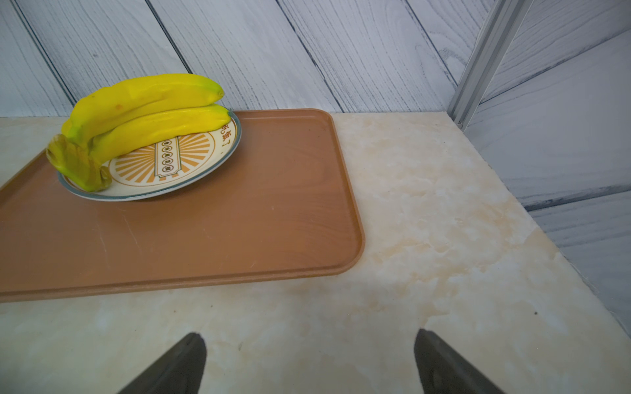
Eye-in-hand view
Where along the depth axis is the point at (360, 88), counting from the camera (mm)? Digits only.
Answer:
370
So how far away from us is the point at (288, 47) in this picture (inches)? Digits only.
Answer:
13.2
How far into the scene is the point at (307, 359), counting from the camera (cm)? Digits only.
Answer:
15.5
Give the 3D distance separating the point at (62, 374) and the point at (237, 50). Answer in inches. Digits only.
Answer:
15.0
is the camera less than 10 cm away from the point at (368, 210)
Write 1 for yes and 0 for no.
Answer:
0
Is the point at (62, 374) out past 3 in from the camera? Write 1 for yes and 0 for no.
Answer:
1
